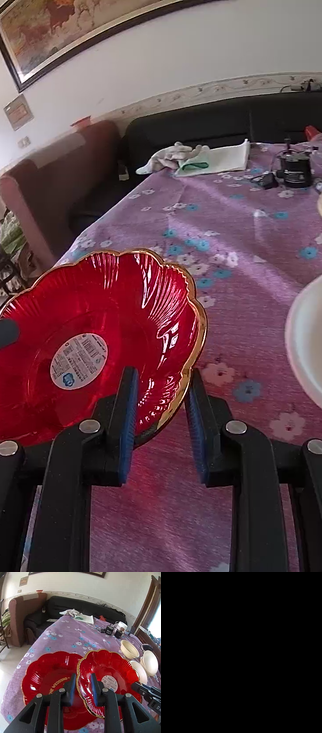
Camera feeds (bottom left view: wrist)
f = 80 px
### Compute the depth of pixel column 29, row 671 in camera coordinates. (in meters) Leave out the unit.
0.151

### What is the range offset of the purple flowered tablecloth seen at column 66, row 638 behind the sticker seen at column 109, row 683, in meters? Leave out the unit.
0.212

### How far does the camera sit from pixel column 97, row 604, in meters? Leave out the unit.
1.401

